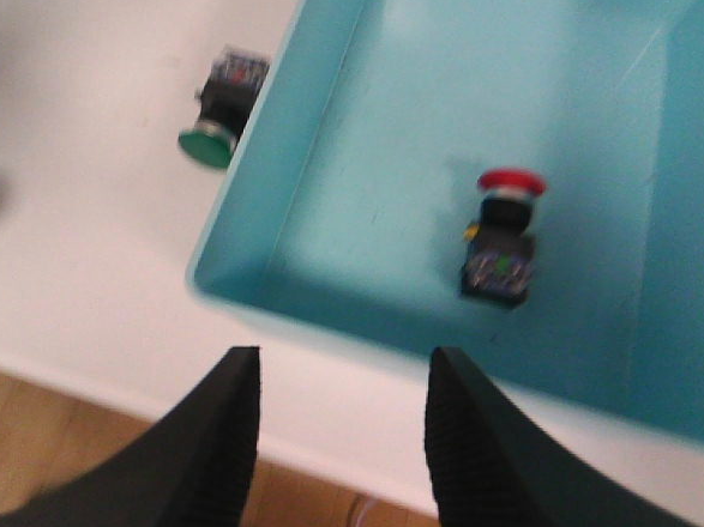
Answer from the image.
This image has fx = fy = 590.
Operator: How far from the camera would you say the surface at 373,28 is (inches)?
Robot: approx. 16.6 in
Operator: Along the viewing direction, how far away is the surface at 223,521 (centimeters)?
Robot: approx. 8.8 cm
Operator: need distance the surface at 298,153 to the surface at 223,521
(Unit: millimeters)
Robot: approx. 296 mm
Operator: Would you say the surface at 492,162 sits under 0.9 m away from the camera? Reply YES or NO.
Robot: YES
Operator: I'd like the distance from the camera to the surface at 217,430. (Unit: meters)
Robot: approx. 0.083 m
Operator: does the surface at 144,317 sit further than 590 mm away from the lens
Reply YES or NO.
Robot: NO
